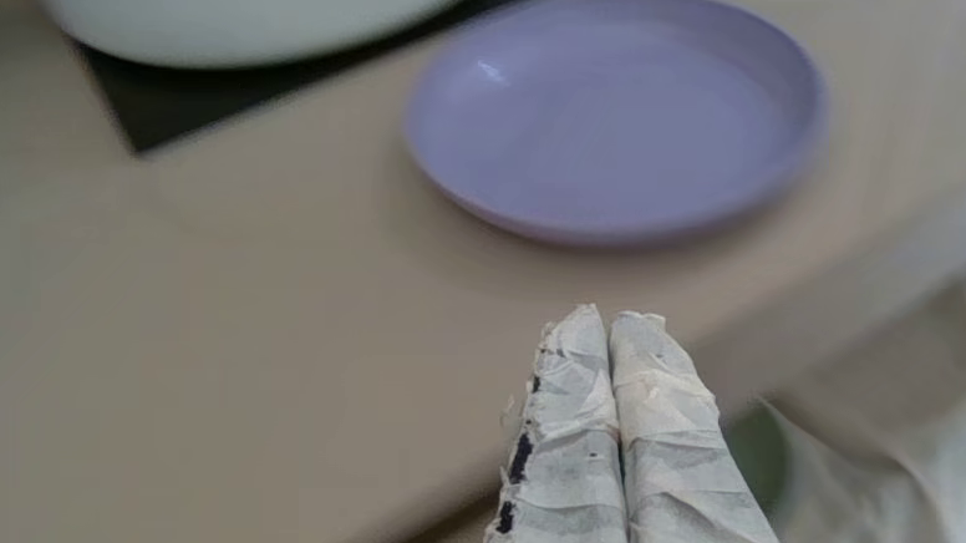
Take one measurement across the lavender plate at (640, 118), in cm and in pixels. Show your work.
Real size ~ 19.7 cm
Edges: (406, 118), (824, 118)
Size in pixels = 824 - 406 = 418 px
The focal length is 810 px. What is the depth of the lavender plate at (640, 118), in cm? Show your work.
Distance = focal length * real size / size in pixels = 810 * 19.7 / 418 = 38.2 cm
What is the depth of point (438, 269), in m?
0.360
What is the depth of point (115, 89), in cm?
48.1
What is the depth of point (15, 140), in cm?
45.7
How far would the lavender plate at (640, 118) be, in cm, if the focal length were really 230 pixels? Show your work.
Distance = focal length * real size / size in pixels = 230 * 19.7 / 418 = 10.8 cm
